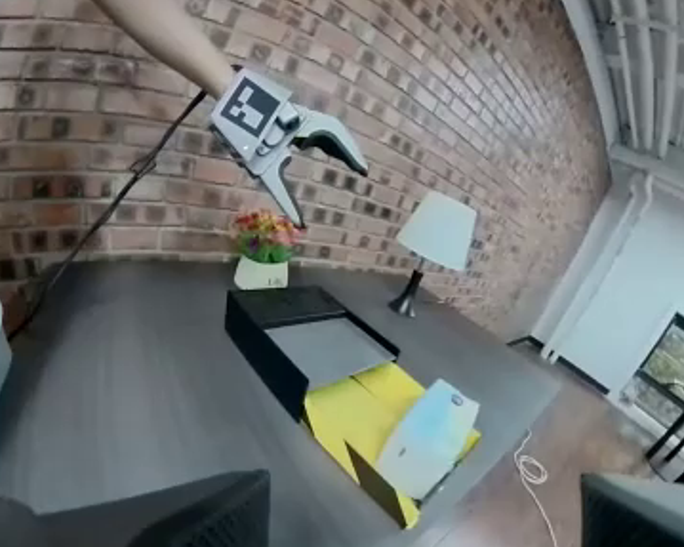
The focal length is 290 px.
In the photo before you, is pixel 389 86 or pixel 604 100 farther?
pixel 604 100

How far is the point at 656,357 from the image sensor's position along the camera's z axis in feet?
6.29

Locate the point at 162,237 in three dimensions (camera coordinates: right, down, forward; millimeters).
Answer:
(-450, -103, 714)

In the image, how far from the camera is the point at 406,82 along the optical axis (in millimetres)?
858

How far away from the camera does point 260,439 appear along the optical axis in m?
0.33

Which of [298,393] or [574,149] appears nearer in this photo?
[298,393]

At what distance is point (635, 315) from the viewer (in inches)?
83.71

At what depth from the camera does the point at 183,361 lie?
0.43 m

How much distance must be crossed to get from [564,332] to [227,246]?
137.88 inches

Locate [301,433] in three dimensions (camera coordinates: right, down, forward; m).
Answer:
(-0.062, 0.209, 0.351)

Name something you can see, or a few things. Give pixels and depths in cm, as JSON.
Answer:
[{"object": "tissue box", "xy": [429, 424], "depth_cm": 28.7}]

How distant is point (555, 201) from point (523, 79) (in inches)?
44.66

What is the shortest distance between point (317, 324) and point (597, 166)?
303.6cm

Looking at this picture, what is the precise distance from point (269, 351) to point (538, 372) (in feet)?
2.61

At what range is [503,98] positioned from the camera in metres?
1.09

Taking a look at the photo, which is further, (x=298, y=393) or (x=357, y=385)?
(x=357, y=385)

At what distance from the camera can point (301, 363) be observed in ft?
1.32

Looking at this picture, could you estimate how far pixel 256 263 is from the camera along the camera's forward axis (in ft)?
2.22
